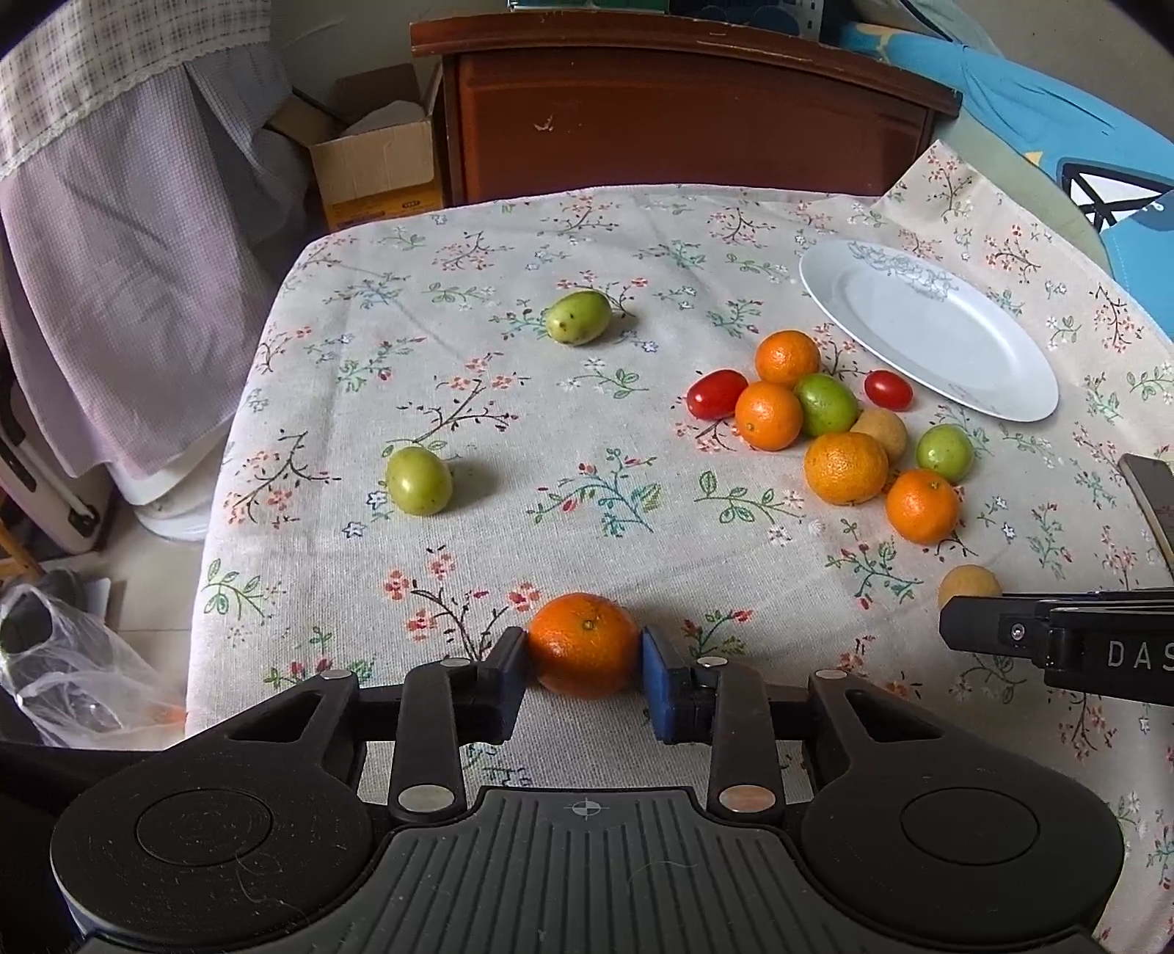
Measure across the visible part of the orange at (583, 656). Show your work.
Physical span: about 2.9 cm
Edges: (583, 593), (583, 698)
Span in the image = 698 - 593 = 105 px
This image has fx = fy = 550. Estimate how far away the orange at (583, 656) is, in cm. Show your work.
Depth = focal length * physical span / span in the image = 550 * 2.9 / 105 = 15.2 cm
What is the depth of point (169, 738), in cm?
36.1
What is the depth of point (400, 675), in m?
0.161
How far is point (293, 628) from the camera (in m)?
0.166
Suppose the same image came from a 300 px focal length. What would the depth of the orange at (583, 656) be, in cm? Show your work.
Depth = focal length * physical span / span in the image = 300 * 2.9 / 105 = 8.3 cm
